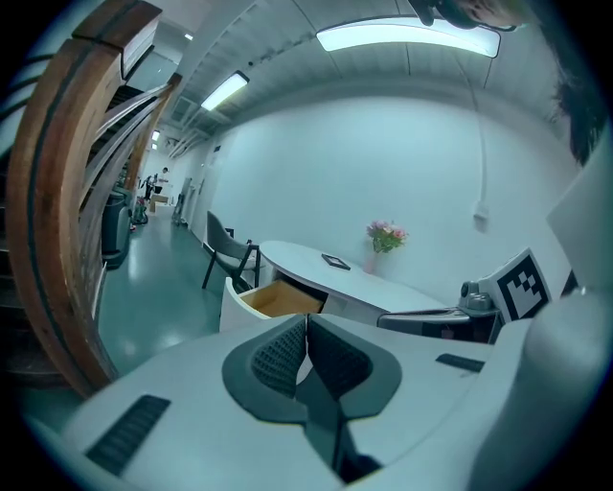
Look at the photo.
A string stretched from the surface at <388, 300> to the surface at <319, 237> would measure 71.1 cm.
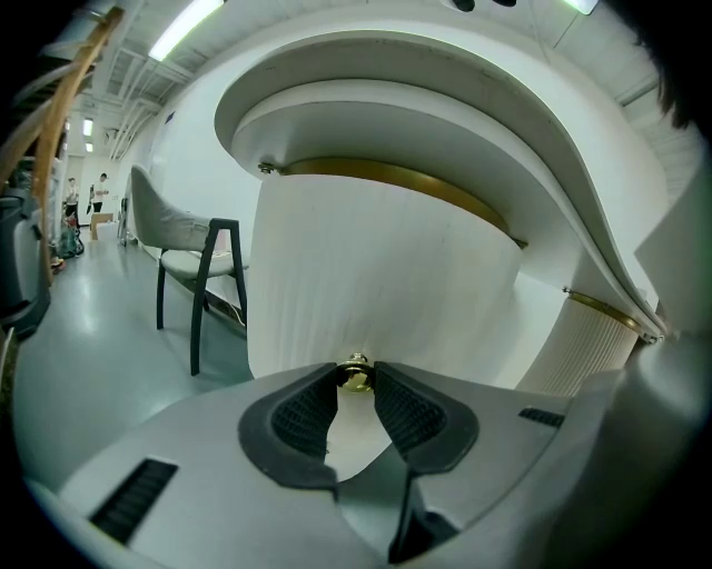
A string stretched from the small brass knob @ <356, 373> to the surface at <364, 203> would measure 11.4 cm.
